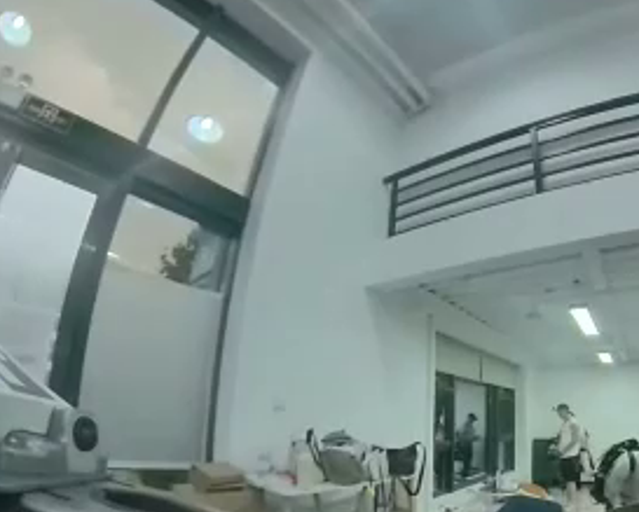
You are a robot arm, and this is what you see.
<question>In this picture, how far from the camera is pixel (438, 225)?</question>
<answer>3.20 m</answer>
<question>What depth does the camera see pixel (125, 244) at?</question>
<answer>2.69 m</answer>
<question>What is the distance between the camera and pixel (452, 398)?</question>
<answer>4.63 m</answer>
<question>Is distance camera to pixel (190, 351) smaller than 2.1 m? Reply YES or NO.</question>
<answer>NO</answer>
